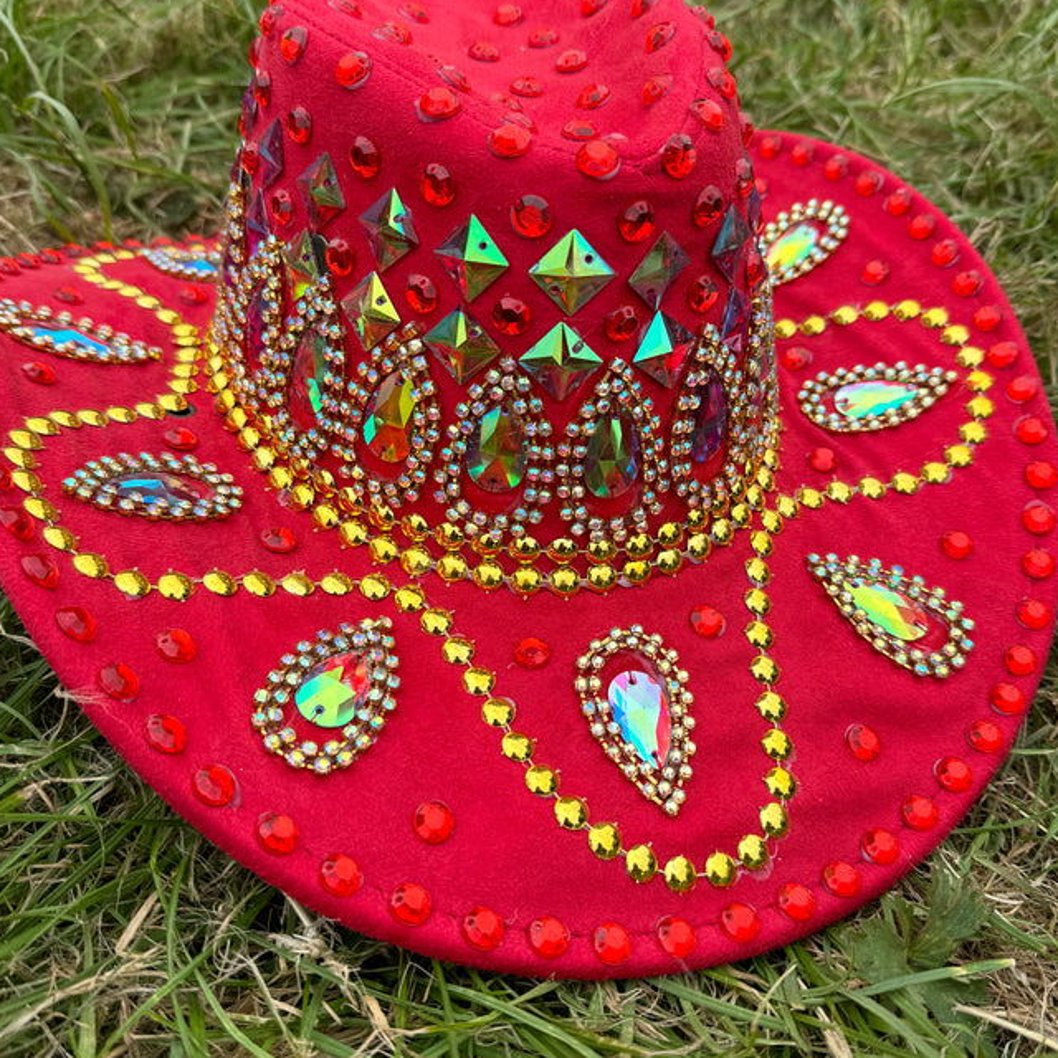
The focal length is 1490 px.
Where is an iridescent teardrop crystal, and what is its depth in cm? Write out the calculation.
Location: (640, 714)
Opposite edges: (624, 671), (660, 769)
Span in the image = √((660 − 624)² + (769 − 671)²) = 104 px
Physical span ≈ 2.9 cm
Distance from the camera = focal length × physical span ÷ span in the image = 1490 × 2.9 ÷ 104 = 41.5 cm
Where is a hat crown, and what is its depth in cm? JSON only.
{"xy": [498, 260], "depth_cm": 39.5}
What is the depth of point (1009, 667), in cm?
45.3
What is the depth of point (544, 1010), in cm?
40.6
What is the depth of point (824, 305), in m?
0.537
